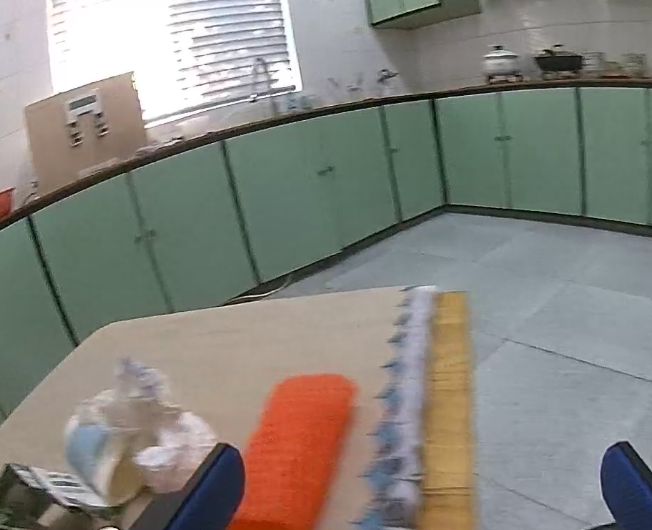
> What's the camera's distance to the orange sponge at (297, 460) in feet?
0.8 ft
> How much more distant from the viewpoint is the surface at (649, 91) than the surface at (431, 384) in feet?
3.7 ft
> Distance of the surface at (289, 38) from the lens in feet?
8.0 ft
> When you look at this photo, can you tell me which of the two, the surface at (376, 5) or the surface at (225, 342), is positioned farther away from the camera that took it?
The surface at (376, 5)
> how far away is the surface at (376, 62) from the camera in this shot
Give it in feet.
9.2 ft
